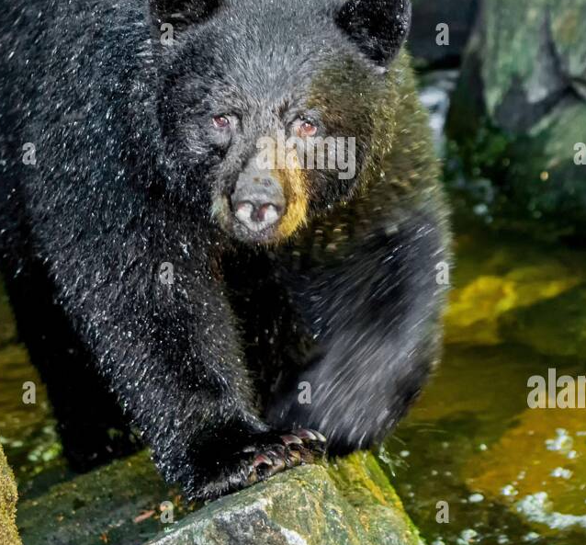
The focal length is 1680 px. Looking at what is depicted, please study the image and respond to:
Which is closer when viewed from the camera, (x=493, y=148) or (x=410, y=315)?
(x=410, y=315)

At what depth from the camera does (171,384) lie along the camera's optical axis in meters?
6.47

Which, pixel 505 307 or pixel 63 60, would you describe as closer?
pixel 63 60

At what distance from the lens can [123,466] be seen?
24.3 feet

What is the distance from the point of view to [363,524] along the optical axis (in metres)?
6.12

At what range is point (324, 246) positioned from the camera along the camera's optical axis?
6837 mm

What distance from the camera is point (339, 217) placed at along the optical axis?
6.78 meters

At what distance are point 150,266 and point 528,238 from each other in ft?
15.8

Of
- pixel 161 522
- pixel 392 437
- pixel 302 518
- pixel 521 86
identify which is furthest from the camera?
pixel 521 86

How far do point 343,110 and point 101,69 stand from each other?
97 cm

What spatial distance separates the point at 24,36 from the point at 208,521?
8.46 feet

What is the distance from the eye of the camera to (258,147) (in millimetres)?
6295

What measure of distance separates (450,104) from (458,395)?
4.36m

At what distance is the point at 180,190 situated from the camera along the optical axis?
21.1 ft

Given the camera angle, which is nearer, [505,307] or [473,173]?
[505,307]

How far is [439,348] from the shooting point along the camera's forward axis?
683 centimetres

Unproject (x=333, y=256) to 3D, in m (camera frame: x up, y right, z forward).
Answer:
(0.06, 0.17, 6.88)

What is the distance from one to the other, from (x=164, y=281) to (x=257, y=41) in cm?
99

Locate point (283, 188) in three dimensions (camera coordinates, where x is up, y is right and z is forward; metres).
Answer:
(0.31, -0.04, 6.25)

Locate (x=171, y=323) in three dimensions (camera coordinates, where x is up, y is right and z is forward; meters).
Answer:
(-0.20, -0.47, 6.46)

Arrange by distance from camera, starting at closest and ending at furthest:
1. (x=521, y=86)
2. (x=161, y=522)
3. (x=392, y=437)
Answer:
(x=161, y=522) < (x=392, y=437) < (x=521, y=86)

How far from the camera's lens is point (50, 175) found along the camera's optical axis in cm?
676

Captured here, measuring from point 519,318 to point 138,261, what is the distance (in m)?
3.71
